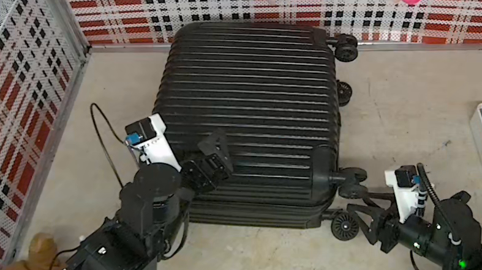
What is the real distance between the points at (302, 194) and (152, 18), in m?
0.71
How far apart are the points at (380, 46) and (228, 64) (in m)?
0.55
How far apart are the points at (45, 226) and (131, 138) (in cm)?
45.2
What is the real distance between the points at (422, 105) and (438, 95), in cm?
4.9
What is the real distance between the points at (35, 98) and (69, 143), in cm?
13.5
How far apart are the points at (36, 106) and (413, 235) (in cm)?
88.1
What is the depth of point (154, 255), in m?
0.55
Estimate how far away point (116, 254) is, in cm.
53.9
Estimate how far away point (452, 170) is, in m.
1.00
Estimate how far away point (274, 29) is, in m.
0.99
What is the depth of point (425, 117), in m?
1.08
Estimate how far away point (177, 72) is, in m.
0.91
